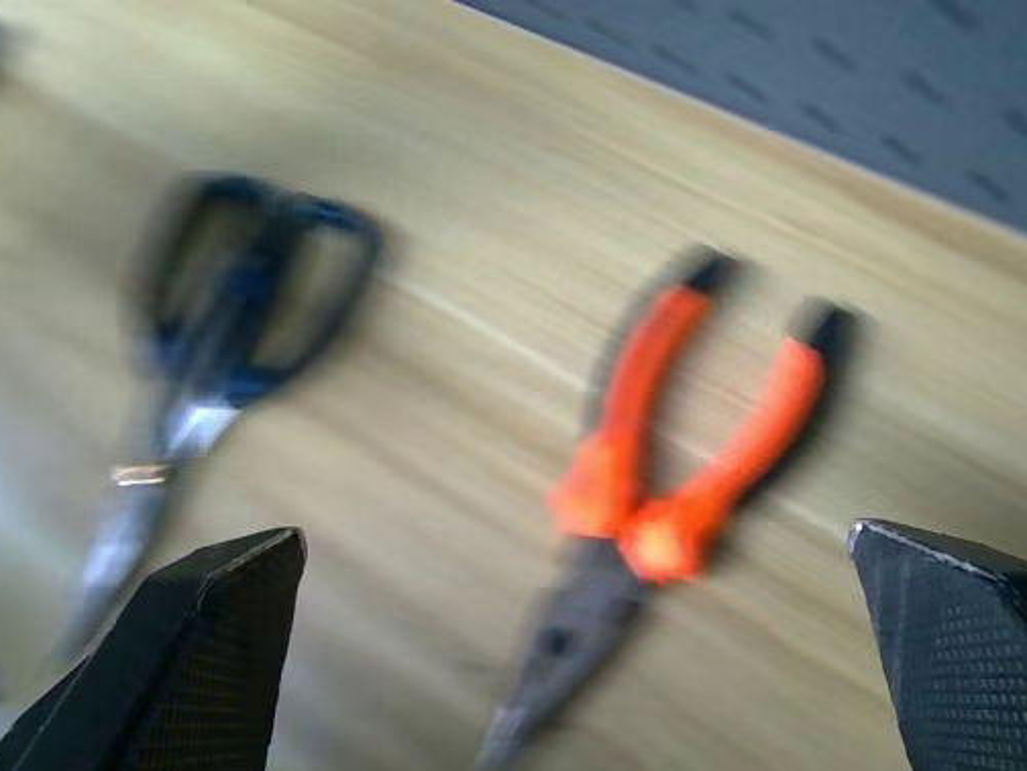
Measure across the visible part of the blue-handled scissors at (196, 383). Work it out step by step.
Physical size ≈ 17.2 cm
Edges: (57, 650), (296, 195)
Size in pixels = √((296 - 57)² + (650 - 195)²) = 514 px
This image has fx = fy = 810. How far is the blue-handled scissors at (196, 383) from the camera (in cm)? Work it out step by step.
Distance from the camera = focal length × physical size / size in pixels = 810 × 17.2 / 514 = 27.1 cm
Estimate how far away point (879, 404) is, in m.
0.22
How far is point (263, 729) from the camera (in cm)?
8.8
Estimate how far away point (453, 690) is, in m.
0.23
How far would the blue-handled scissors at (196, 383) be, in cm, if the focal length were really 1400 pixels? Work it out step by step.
Distance from the camera = focal length × physical size / size in pixels = 1400 × 17.2 / 514 = 46.8 cm
